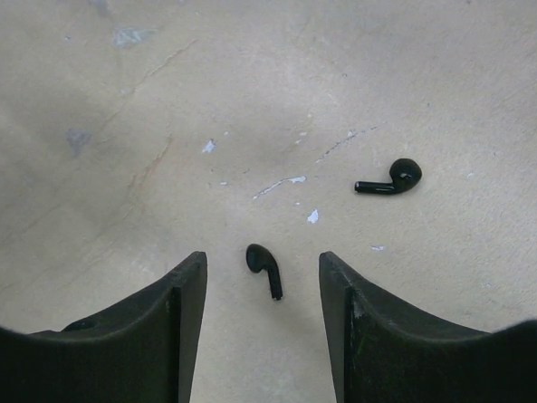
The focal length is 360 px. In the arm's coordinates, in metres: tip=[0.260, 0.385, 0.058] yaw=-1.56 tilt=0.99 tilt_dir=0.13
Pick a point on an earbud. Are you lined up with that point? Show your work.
Earbud: at (261, 260)
Spot straight below the gripper: (277, 258)
Offset right in the image: about -0.009 m
Offset up in the image: about -0.001 m
Image right, in the arm's axes = (cos(yaw), sin(yaw)) = (cos(-1.56), sin(-1.56)) = (0.011, -1.000)
Image up, in the arm's axes = (-sin(yaw), cos(yaw)) = (1.000, 0.011)
Move = offset right * image right + offset up * image up = -0.009 * (0.011, -1.000) + (-0.001) * (1.000, 0.011) = (-0.001, 0.009) m
New position = tip + move = (0.260, 0.385) + (-0.001, 0.009) = (0.259, 0.394) m
Distance to move = sqrt((-0.001)^2 + 0.009^2) = 0.009 m
Lined up (within 0.02 m)? 0.009 < 0.02, so yes
